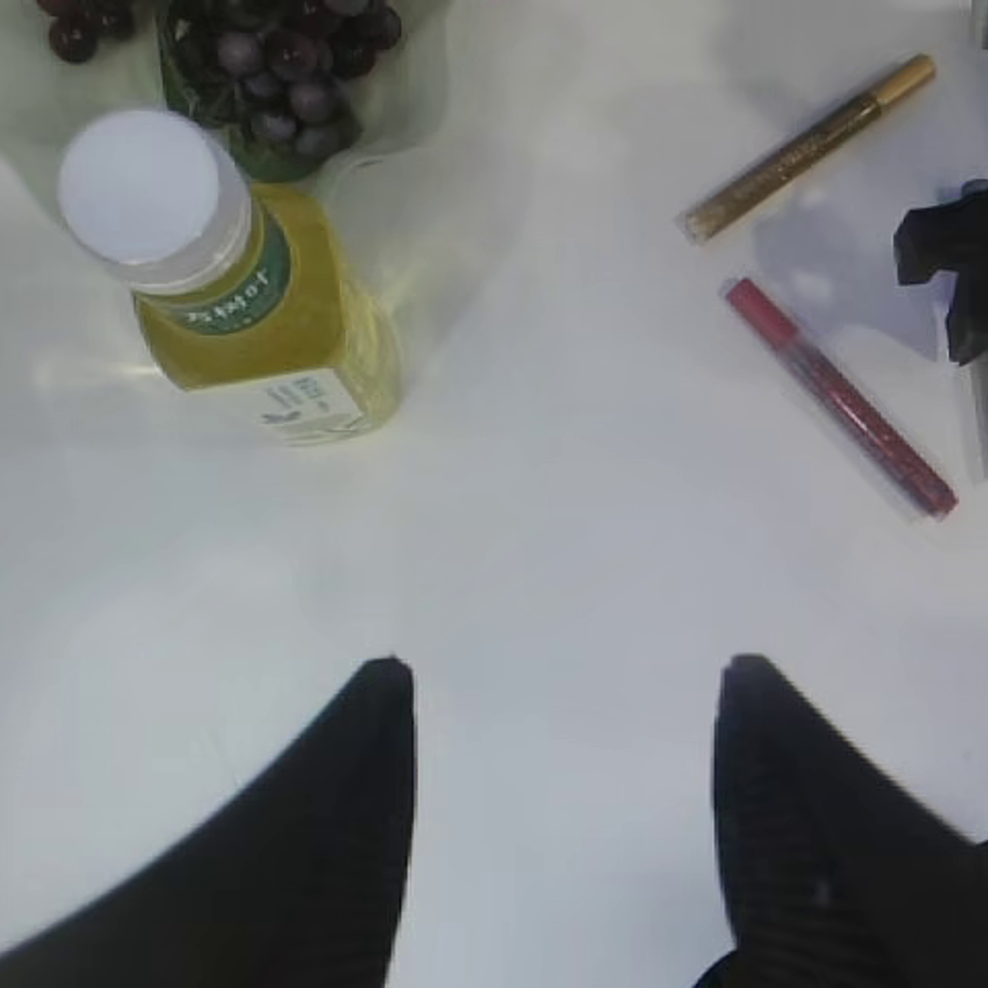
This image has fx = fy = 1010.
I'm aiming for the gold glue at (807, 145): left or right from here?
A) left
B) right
B
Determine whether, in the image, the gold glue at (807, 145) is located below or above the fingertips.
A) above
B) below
A
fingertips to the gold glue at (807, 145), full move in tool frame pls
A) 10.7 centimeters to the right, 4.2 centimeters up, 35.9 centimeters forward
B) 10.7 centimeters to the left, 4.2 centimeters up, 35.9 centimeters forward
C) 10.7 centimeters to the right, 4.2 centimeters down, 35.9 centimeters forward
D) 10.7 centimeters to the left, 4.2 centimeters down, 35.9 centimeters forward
A
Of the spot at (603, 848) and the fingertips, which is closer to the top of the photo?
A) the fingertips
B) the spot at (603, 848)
A
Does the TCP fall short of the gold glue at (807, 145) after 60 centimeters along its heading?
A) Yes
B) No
B
